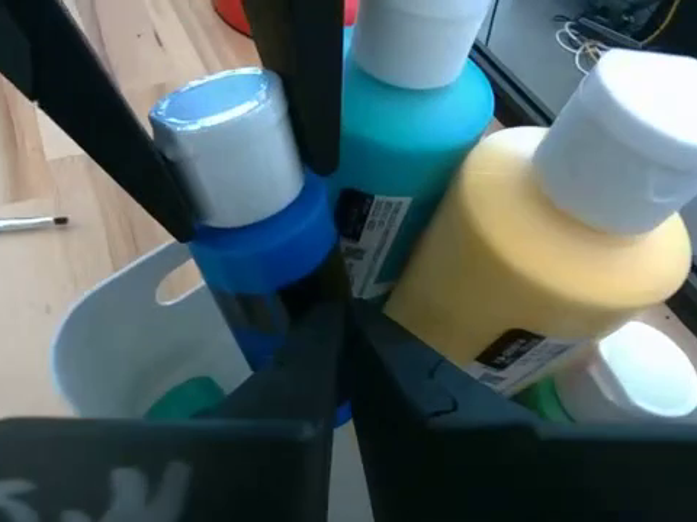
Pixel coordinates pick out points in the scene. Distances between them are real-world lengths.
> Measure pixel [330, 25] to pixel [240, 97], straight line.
Straight line: 2.0 centimetres.
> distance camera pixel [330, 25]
Pixel [330, 25] sits about 8.2 centimetres away.
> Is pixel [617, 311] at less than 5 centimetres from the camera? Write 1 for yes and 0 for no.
0
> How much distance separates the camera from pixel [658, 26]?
About 201.9 centimetres.
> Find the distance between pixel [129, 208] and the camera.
Roughly 24.6 centimetres.
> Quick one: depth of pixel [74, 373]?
It's roughly 13.1 centimetres from the lens.
